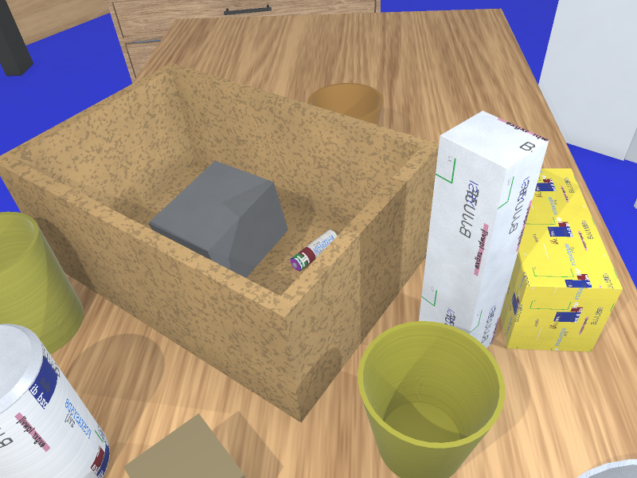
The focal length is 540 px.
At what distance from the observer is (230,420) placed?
38.7 centimetres

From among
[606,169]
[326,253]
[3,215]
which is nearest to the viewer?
[326,253]

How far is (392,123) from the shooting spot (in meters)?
0.666

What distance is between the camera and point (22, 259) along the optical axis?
0.384 metres

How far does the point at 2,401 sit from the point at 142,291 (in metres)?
0.149

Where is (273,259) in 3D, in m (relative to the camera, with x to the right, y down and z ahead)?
(-0.042, 0.019, 0.499)

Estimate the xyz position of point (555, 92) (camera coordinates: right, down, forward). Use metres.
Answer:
(0.819, -0.505, 1.854)

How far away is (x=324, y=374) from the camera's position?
0.386 meters

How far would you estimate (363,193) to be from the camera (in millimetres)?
483

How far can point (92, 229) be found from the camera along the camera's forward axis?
1.289 ft

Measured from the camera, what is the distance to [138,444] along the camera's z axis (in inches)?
14.83

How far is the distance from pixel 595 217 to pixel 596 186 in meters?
1.394

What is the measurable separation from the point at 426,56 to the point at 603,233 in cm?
40.9

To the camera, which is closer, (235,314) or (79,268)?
(235,314)

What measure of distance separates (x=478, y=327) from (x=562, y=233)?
0.100m

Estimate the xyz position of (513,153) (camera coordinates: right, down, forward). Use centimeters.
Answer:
(10.4, -4.6, 28.5)

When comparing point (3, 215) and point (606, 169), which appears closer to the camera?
point (3, 215)

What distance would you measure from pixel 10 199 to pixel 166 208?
1738 millimetres

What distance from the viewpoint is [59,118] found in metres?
2.278

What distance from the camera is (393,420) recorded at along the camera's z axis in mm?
375

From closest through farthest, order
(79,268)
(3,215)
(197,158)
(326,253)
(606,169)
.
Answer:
1. (326,253)
2. (3,215)
3. (79,268)
4. (197,158)
5. (606,169)

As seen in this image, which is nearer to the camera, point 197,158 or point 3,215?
point 3,215

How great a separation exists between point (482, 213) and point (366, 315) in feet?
0.467
